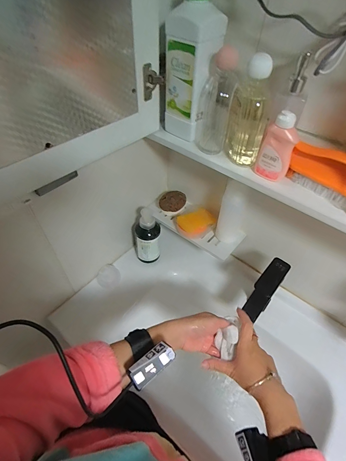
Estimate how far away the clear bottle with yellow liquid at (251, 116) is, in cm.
44.6
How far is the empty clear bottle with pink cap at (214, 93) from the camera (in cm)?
48.0
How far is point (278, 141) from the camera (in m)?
0.414
